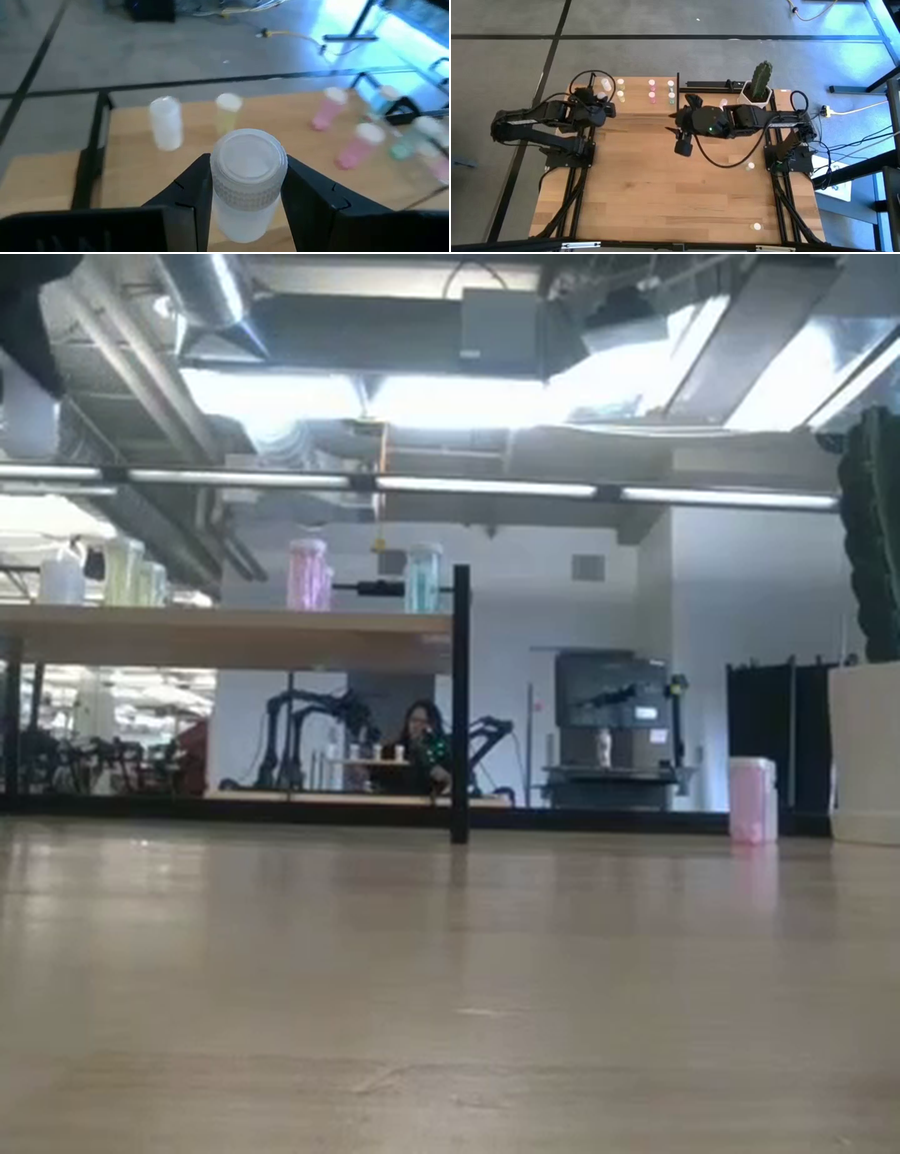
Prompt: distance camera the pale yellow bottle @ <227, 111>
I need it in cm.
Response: 25

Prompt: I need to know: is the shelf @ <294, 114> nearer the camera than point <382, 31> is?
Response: yes

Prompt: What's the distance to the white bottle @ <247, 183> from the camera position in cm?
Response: 9

